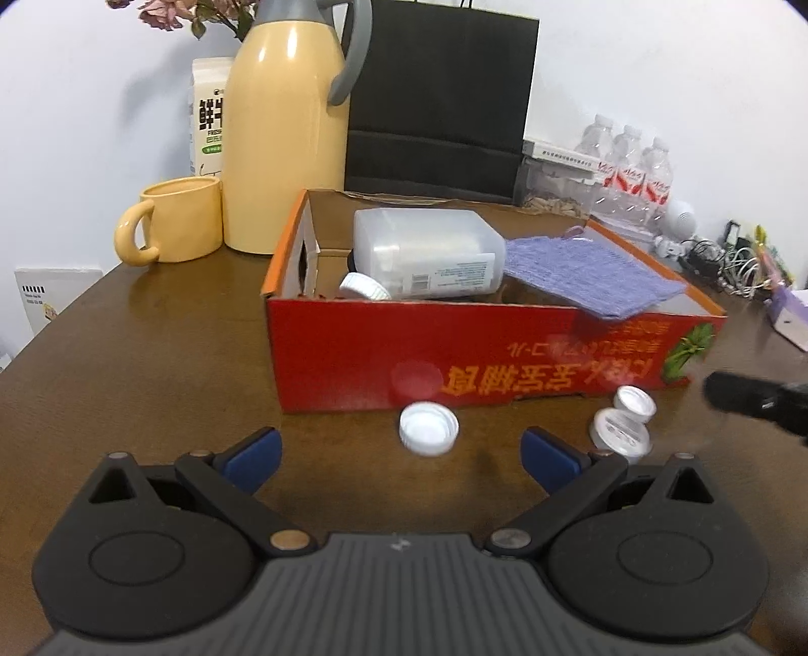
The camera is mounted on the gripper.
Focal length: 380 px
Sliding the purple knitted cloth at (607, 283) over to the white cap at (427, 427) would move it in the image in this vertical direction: down.
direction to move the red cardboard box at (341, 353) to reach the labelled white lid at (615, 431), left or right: right
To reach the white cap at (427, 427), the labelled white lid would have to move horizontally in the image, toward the left.
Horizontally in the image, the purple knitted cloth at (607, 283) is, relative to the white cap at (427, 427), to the right.
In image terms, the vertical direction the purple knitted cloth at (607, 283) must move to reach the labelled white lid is down.
